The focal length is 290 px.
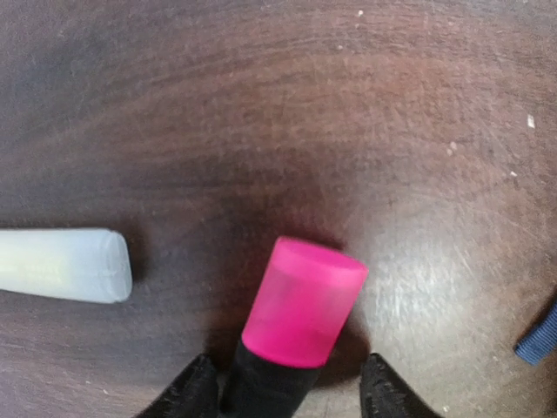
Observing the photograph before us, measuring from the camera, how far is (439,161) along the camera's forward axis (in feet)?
0.259

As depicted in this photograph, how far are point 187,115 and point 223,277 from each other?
49 mm

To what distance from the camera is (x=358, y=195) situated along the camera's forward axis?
0.081 meters

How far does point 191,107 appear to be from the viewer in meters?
0.076

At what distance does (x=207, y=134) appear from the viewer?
0.077 metres

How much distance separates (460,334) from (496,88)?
0.089 m

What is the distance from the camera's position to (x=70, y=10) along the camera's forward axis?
0.217ft

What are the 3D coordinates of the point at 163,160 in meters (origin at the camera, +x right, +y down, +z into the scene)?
(-0.035, -0.016, 0.079)

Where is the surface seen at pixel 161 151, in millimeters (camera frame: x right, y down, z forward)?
(-36, -19, 78)

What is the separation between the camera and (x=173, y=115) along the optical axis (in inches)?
2.99

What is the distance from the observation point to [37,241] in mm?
72

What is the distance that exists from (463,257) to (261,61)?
8.8 centimetres

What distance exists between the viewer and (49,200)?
81 mm

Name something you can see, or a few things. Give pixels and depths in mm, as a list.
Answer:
- pink-capped black marker (300,305): 72 mm

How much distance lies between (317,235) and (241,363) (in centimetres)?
4.4
